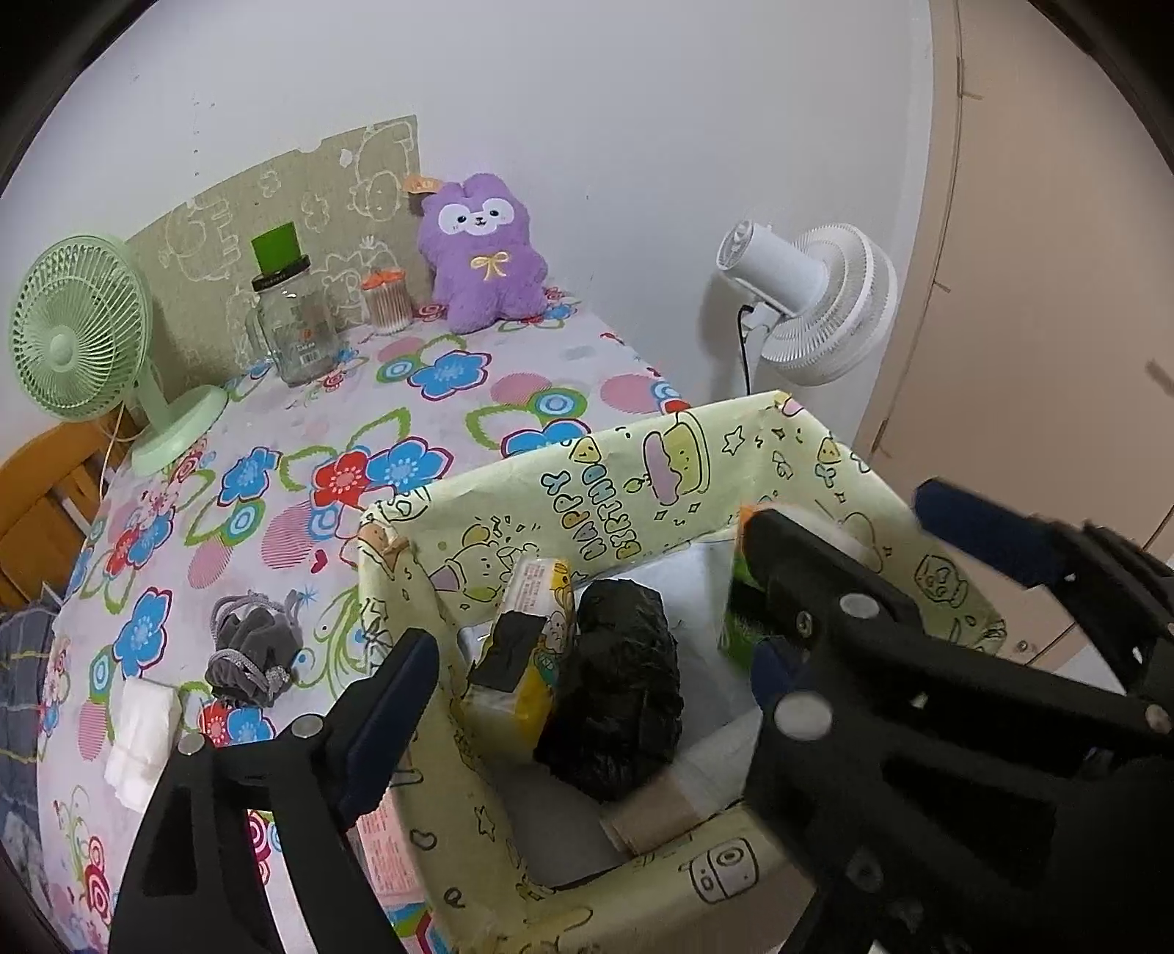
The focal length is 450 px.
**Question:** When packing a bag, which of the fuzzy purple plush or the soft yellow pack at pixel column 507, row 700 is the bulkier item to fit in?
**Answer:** the fuzzy purple plush

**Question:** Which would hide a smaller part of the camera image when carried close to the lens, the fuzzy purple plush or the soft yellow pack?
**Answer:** the soft yellow pack

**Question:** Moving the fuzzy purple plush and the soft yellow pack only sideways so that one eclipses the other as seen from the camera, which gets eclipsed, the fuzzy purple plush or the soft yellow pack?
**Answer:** the fuzzy purple plush

